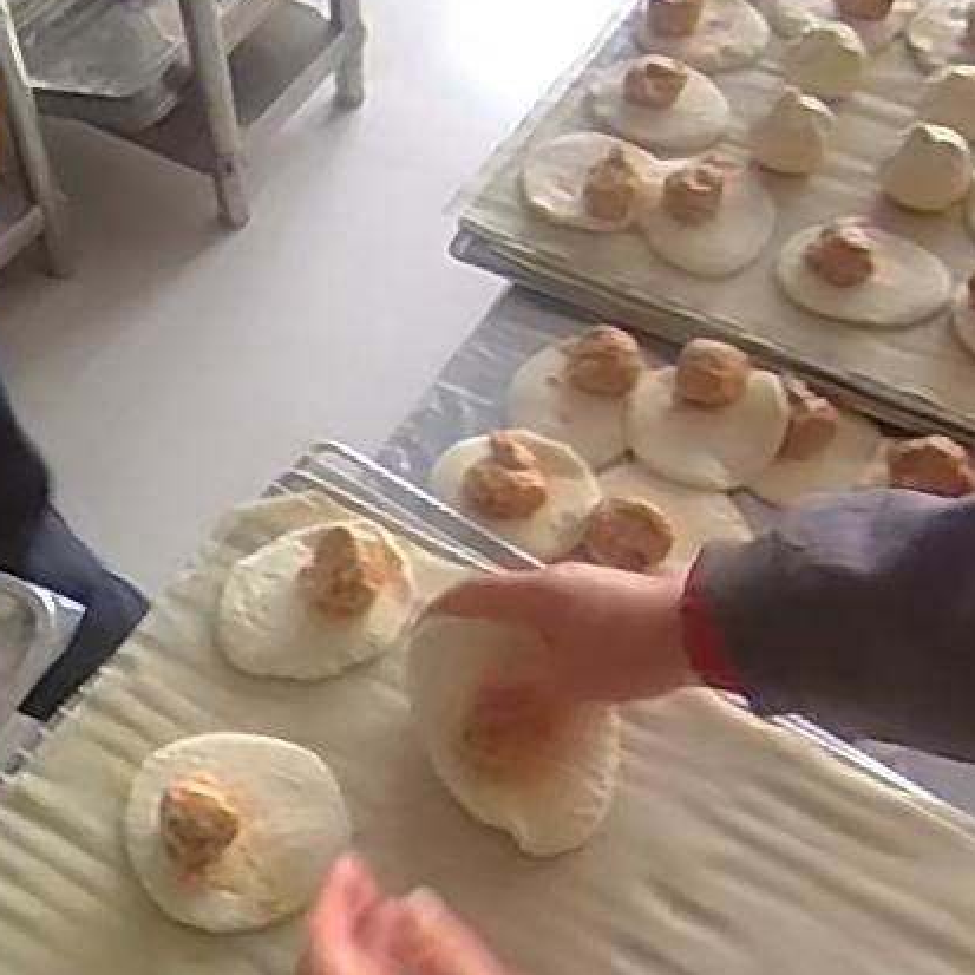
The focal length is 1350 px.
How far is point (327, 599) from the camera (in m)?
0.68
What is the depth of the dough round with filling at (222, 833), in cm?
61.2
